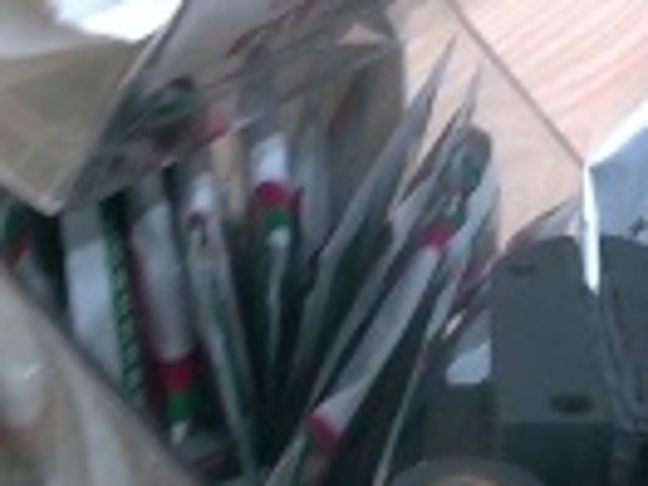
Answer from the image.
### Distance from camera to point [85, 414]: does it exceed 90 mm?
yes

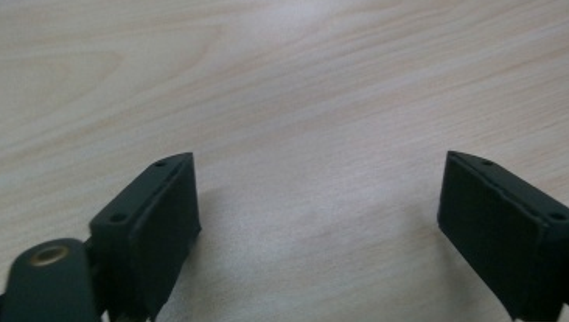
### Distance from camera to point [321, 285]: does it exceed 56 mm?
yes

